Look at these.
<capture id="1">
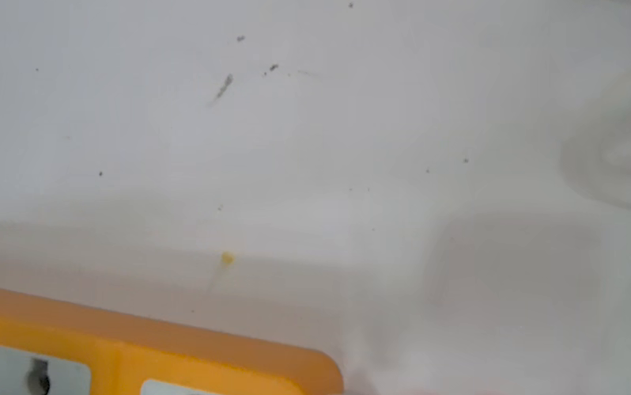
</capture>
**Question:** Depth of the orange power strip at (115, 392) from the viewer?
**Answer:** 143 millimeters

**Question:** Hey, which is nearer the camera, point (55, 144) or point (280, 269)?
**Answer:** Point (280, 269)

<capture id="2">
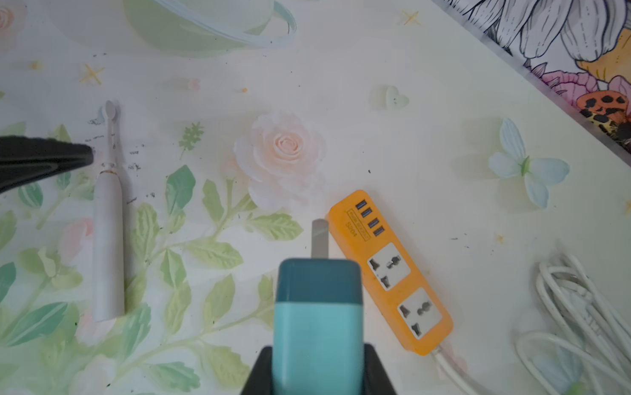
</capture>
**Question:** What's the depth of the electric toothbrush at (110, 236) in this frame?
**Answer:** 279 millimeters

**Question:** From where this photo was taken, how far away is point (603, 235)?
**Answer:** 363 millimeters

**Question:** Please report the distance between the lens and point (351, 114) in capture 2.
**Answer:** 368 millimeters

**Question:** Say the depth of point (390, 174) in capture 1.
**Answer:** 159 millimeters

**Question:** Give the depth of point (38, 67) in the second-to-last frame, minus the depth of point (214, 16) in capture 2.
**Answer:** -186 millimeters

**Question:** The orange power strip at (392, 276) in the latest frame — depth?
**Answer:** 288 millimeters

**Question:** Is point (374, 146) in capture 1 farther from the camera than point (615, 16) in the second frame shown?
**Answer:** No

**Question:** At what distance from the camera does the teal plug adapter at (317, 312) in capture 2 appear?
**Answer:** 88 millimeters

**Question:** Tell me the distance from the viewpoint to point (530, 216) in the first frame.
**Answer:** 147 millimeters

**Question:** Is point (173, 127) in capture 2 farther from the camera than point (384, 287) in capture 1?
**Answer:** Yes

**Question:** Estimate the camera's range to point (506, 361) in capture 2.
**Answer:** 309 millimeters

